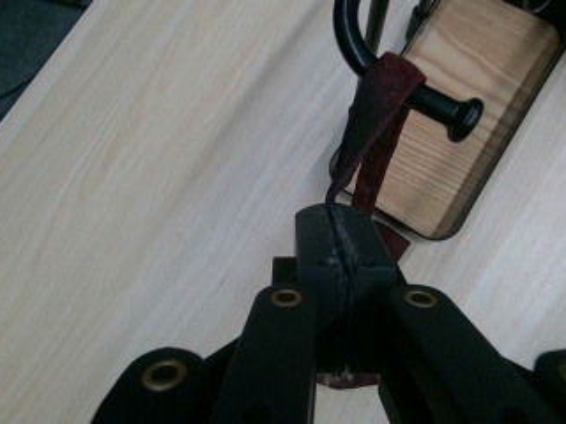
Q: For this image, determine the depth of the black peg @ column 444, row 106.
A. 32.2 cm
B. 16.9 cm
C. 8.8 cm
D. 61.3 cm
A: C
Q: For this image, determine the depth of the spot at pixel column 483, row 128.
A. 18.8 cm
B. 27.7 cm
A: B
Q: For this image, determine the depth of the spot at pixel column 195, row 322.
A. 252.9 cm
B. 29.5 cm
C. 60.4 cm
D. 123.5 cm
A: B
Q: For this image, determine the depth of the spot at pixel column 460, row 196.
A. 14.4 cm
B. 4.1 cm
C. 27.2 cm
D. 7.6 cm
A: C
Q: For this image, determine the depth of the spot at pixel column 27, row 306.
A. 31.9 cm
B. 17.9 cm
A: A
Q: For this image, determine the depth of the spot at pixel column 446, row 207.
A. 27.2 cm
B. 45.5 cm
A: A
Q: How far off is the spot at pixel column 333, row 234 from whoever took this picture?
A. 7.0 cm
B. 4.9 cm
C. 14.0 cm
D. 9.9 cm
A: D
